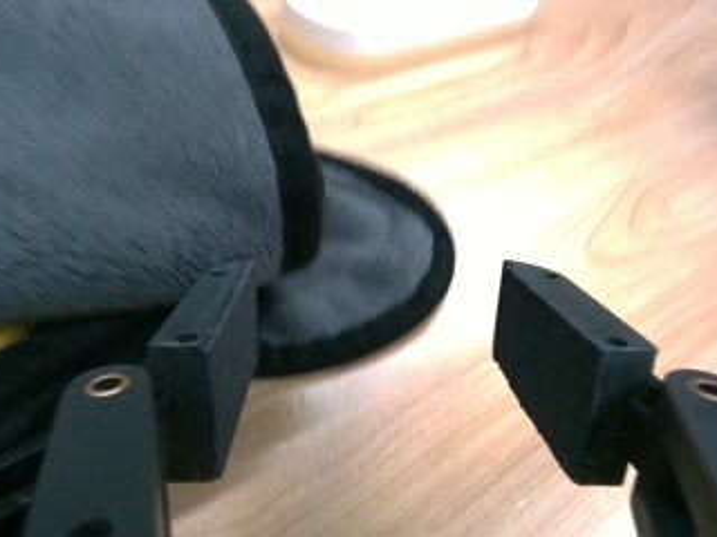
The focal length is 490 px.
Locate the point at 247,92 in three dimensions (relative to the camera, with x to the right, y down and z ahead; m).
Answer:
(-0.029, -0.046, 0.125)

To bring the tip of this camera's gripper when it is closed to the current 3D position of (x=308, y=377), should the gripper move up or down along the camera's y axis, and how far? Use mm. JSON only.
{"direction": "down", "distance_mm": 23}

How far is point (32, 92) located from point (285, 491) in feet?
0.371

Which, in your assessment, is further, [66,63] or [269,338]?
[269,338]

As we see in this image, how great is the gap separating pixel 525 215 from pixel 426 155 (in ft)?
0.149

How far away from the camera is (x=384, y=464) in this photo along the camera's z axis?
124 mm

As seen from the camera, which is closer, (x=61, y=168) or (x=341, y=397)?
(x=61, y=168)

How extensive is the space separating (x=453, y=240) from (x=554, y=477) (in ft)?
0.261

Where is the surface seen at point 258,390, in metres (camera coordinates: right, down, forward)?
(-0.027, 0.033, 0.131)

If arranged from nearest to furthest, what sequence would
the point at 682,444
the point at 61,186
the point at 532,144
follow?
1. the point at 682,444
2. the point at 61,186
3. the point at 532,144

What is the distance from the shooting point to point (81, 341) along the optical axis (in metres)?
0.128

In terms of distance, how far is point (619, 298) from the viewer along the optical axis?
16.6cm

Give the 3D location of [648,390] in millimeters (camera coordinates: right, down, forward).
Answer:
(41, 17, 71)

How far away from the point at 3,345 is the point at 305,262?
8.5cm

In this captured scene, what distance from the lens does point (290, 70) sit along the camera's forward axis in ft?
0.737

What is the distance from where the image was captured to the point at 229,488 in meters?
0.115

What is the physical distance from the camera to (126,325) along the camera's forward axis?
123mm

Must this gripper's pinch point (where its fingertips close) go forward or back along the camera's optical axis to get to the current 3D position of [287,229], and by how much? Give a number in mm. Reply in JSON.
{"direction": "forward", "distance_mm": 24}

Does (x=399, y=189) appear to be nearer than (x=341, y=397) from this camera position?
No

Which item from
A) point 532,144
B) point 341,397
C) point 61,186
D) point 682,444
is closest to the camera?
point 682,444

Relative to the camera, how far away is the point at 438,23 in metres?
0.252

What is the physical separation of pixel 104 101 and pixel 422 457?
120mm

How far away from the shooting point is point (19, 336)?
4.92 inches

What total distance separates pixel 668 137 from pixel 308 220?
0.188 meters

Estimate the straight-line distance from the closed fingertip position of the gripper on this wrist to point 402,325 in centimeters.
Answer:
3.9

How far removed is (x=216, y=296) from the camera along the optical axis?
8.3 centimetres

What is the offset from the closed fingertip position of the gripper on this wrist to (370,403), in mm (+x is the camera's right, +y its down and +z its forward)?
(0, 30, 20)
